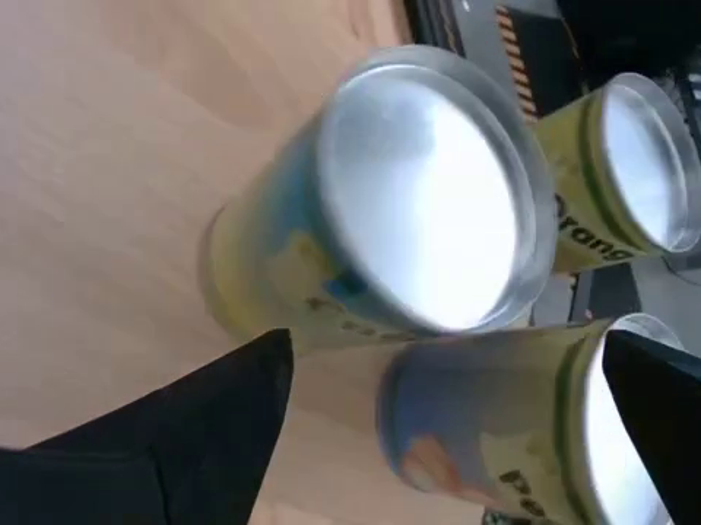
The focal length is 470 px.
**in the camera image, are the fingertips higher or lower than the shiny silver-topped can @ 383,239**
lower

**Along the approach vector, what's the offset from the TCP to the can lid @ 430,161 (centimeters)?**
2.4

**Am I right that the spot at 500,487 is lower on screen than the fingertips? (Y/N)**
Y

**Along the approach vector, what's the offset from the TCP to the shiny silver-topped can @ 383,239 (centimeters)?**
0.6

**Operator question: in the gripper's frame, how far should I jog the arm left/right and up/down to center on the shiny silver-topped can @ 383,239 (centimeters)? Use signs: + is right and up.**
-1.7, 2.4

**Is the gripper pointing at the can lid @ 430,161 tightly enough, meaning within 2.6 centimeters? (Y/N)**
N

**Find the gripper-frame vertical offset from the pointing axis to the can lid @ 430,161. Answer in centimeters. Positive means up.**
3.8

